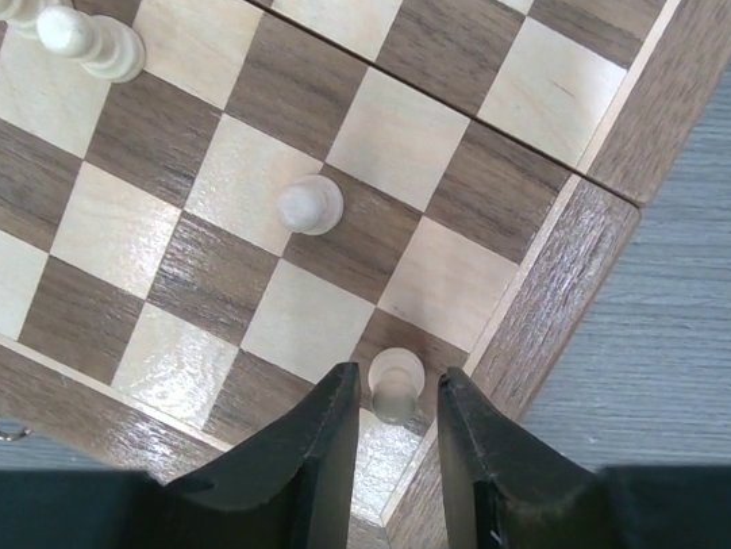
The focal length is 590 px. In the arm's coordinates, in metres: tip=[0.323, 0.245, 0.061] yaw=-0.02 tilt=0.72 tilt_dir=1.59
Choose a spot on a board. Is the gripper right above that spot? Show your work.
Board: pixel (81, 276)
Going straight down, the gripper lands at: (397, 365)
Gap right in the image ≈ -0.093 m
Gap up in the image ≈ 0.024 m
Image right, in the arm's axes = (cos(yaw), sin(yaw)) = (cos(-0.02), sin(-0.02)) = (1.000, -0.020)
Image up, in the arm's axes = (-sin(yaw), cos(yaw)) = (0.020, 1.000)
Move = gap right * image right + gap up * image up = -0.093 * (1.000, -0.020) + 0.024 * (0.020, 1.000) = (-0.093, 0.026) m
Target = tip + move = (0.323, 0.245) + (-0.093, 0.026) = (0.230, 0.271) m
Distance to move = sqrt((-0.093)^2 + 0.026^2) = 0.097 m
Lined up (within 0.02 m)? 0.097 >= 0.02, so no
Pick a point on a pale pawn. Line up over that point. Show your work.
Pale pawn: pixel (96, 42)
Going straight down, the gripper lands at: (397, 365)
Gap right in the image ≈ -0.070 m
Gap up in the image ≈ 0.083 m
Image right, in the arm's axes = (cos(yaw), sin(yaw)) = (cos(-0.02), sin(-0.02)) = (1.000, -0.020)
Image up, in the arm's axes = (-sin(yaw), cos(yaw)) = (0.020, 1.000)
Move = gap right * image right + gap up * image up = -0.070 * (1.000, -0.020) + 0.083 * (0.020, 1.000) = (-0.068, 0.084) m
Target = tip + move = (0.323, 0.245) + (-0.068, 0.084) = (0.255, 0.329) m
Distance to move = sqrt((-0.068)^2 + 0.084^2) = 0.108 m
Lined up before moving (within 0.02 m)? 0.108 >= 0.02, so no
